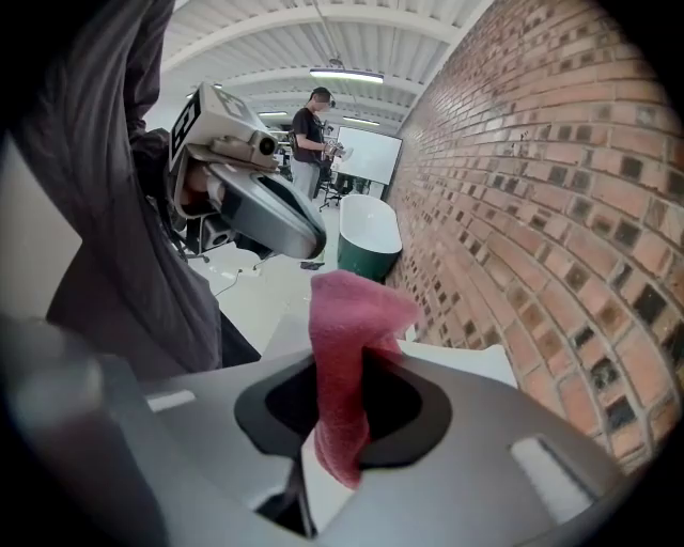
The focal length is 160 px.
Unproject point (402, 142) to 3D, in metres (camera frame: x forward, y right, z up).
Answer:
(2.461, 1.069, 2.344)

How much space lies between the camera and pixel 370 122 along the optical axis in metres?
3.506

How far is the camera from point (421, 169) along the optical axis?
1240 mm

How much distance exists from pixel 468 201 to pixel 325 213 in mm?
2797

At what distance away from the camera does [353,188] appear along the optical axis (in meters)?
3.276

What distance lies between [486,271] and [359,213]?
1550 mm

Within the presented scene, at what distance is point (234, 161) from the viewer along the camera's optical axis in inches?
4.24

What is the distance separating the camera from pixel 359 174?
2.818 meters

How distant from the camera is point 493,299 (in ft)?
1.168

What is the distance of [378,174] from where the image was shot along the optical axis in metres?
2.723

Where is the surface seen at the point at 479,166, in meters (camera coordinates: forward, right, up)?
(0.486, 0.556, 0.426)

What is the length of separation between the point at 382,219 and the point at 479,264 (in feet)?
4.578

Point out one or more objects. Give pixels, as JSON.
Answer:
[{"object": "person", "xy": [314, 126]}, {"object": "cloth", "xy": [348, 353]}]

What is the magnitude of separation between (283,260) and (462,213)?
5.299ft

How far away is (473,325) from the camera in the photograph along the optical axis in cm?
40.4

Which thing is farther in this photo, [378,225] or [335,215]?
[335,215]

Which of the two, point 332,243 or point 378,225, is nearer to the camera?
point 378,225

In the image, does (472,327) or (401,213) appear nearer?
(472,327)
